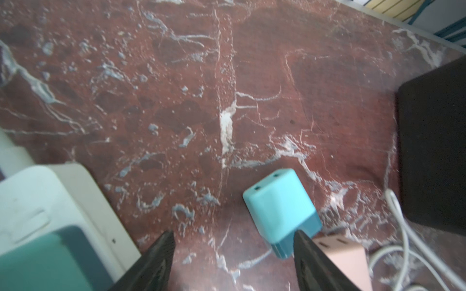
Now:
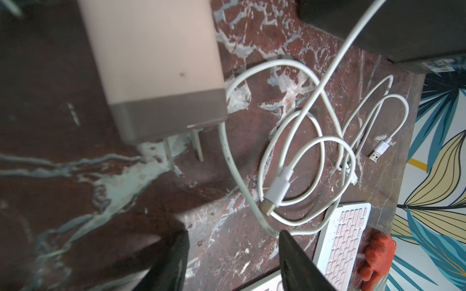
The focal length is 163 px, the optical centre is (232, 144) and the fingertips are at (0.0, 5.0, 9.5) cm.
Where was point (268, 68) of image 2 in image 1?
[384, 253]
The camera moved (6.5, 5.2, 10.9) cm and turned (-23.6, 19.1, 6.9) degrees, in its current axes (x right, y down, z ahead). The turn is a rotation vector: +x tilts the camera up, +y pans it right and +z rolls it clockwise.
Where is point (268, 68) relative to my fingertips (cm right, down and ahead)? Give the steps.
Same point in image 1: (384, 253)
Lens distortion: small, but non-square pixels can throw off triangulation
Depth ≈ 11.1 cm
Right of the camera ≈ 2.4 cm
Down from the camera ≈ -4.9 cm
From the fingertips = (right, down, depth) − fingertips = (2.4, -4.9, 11.1) − (0.0, 5.0, 9.5) = (2.4, -9.9, 1.6) cm
Between the fingers? no
